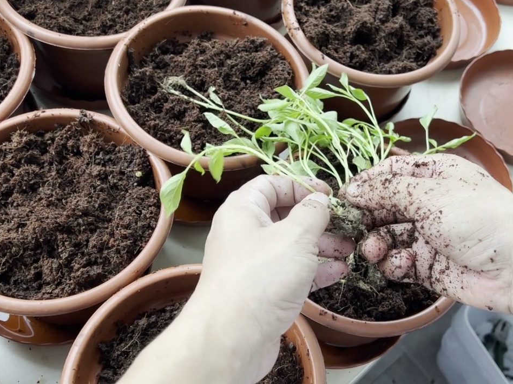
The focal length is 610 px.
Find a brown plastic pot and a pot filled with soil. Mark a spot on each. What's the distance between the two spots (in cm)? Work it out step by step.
Brown plastic pot: at (185, 29), depth ≈ 49.9 cm
Pot filled with soil: at (206, 73), depth ≈ 47.2 cm
Difference across the image ≈ 4.6 cm
Depth difference = 49.9 - 47.2 = 2.7 cm
Total distance = √(difference across the image² + depth difference²) = √(4.6² + 2.7²) = 5.3 cm
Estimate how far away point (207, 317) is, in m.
0.30
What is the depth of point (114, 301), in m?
0.38
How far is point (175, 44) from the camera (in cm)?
49.6
